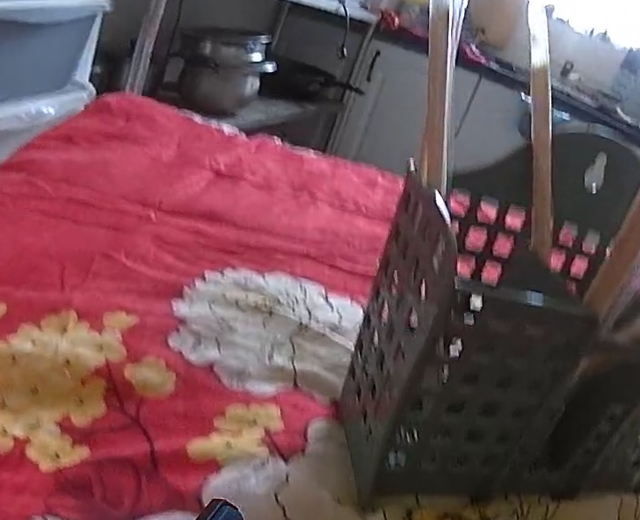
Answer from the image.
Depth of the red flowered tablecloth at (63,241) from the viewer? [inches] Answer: ~12.4 in
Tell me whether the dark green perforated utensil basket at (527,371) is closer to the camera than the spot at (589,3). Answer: yes
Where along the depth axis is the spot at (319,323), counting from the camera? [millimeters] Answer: ~296 mm
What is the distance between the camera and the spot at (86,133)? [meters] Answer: ~0.483 m
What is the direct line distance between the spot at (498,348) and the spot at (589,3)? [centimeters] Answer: ~251.1 cm
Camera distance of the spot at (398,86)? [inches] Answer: ~75.0 in
